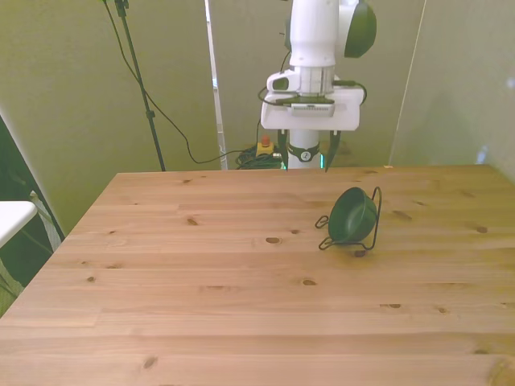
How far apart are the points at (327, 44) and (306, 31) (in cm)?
4.3
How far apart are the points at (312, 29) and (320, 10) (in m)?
0.029
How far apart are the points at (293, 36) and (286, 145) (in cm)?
21.3
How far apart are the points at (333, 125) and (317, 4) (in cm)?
21.7
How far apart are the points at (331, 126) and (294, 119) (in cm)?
7.5
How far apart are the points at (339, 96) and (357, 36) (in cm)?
11.9
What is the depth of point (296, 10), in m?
0.544
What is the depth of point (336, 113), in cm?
62.9
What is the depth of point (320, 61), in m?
0.566
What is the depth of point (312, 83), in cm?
58.2
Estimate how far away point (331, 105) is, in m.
0.625
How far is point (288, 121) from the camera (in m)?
0.649
